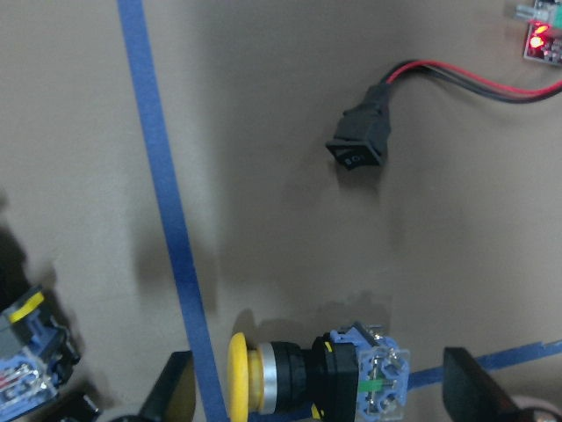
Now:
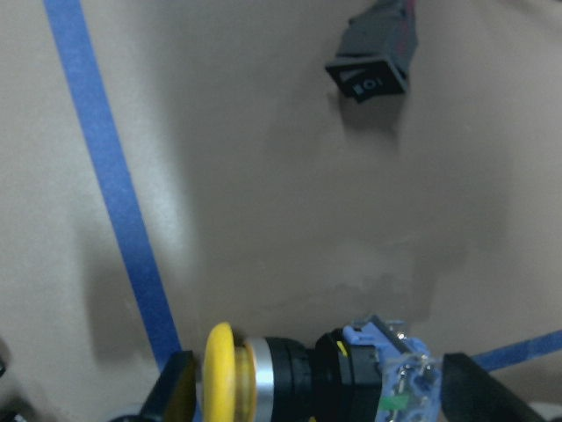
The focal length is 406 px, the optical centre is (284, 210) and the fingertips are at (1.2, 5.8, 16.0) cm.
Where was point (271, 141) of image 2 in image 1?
[284, 194]
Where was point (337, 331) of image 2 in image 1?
[326, 334]
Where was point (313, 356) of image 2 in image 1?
[308, 355]
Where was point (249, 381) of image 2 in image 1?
[259, 375]
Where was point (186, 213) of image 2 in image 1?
[222, 245]
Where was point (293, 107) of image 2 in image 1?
[302, 170]
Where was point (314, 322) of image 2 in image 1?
[311, 329]
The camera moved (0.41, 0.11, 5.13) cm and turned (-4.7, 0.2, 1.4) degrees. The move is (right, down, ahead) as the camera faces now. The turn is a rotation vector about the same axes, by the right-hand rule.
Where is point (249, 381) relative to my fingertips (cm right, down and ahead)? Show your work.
Same point in image 1: (259, 375)
Lens distortion: small
With the camera's turn undone = (259, 375) rotated by (4.7, -0.2, -1.4) degrees = (262, 338)
Shift in y = 338 - 381 = -43 px
Pixels from centre = 338 - 210 = 128 px
Depth = (focal length * move down - pixels from centre * move ahead) / shift = (406 * 0.11 - 128 * 5.13) / (-43) = (44.66 - 656.64) / (-43) = -611.98 / (-43) = 14.2 cm
Right of the camera = (x - centre x) * depth / focal length = (249 - 284) * 14.2 / 406 = -1.2 cm
Down from the camera = (y - centre y) * depth / focal length = (381 - 210) * 14.2 / 406 = 6.0 cm
Offset = (right, down, depth) - fingertips = (-1.2, 6.0, 14.2) - (1.2, 5.8, 16.0) = (-2.4, 0.2, -1.8) cm
If I closed now, would that point be between the fingertips? maybe
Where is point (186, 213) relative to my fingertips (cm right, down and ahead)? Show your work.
Same point in image 1: (222, 245)
Lens distortion: small
With the camera's turn undone = (222, 245) rotated by (4.7, -0.2, -1.4) degrees = (221, 213)
Shift in x = 221 - 186 = 35 px
Pixels from centre = 221 - 284 = -63 px
Depth = (focal length * move right - pixels from centre * move ahead) / shift = (406 * 0.41 - (-63) * 5.13) / 35 = (166.46 - (-323.19)) / 35 = 489.65 / 35 = 14.0 cm
Right of the camera = (x - centre x) * depth / focal length = (186 - 284) * 14.0 / 406 = -3.4 cm
Down from the camera = (y - centre y) * depth / focal length = (213 - 210) * 14.0 / 406 = 0.1 cm
Offset = (right, down, depth) - fingertips = (-3.4, 0.1, 14.0) - (1.2, 5.8, 16.0) = (-4.6, -5.7, -2.0) cm
If I closed now, would that point be between the fingertips? no
